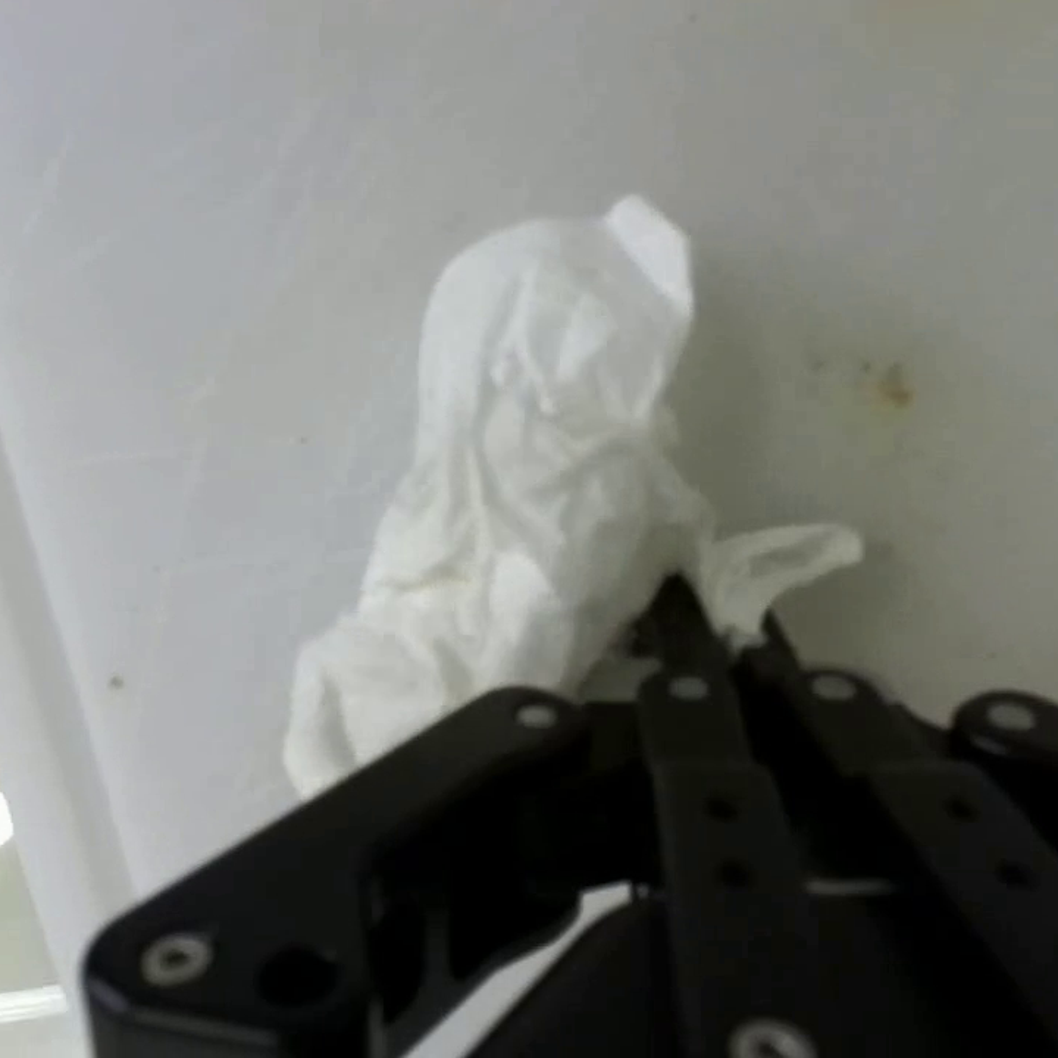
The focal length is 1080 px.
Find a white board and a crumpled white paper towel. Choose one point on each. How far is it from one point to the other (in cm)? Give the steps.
White board: pixel (135, 366), depth ≈ 16.7 cm
Crumpled white paper towel: pixel (532, 484), depth ≈ 14.9 cm
Gap across the image ≈ 6.4 cm
Depth gap = 16.7 − 14.9 = 1.8 cm
Total distance = √(gap across the image² + depth gap²) = √(6.4² + 1.8²) = 6.6 cm
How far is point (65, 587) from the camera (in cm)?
18.2
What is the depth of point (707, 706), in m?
0.124
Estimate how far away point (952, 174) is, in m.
0.150
